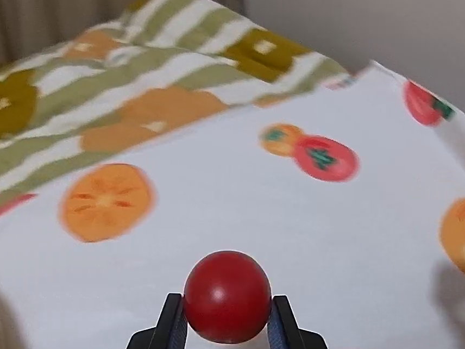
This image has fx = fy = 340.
> If a sonar at the camera pinged, whose echo would come back first, the red tomato near x=321, y=157 or the red fruit near x=228, y=292?
The red fruit.
> Compared with panning left, does panning the camera right carry more or less chance of the red tomato near x=321, y=157 blocking the middle of the view?
More.
> Which way would a fan aimed from the red tomato near x=321, y=157 at the red fruit near x=228, y=292 push the air, left or right as seen by the camera?
Left.
> Pulled directly away from the camera, would the red tomato near x=321, y=157 lead the way ahead of the red fruit near x=228, y=292?
Yes.
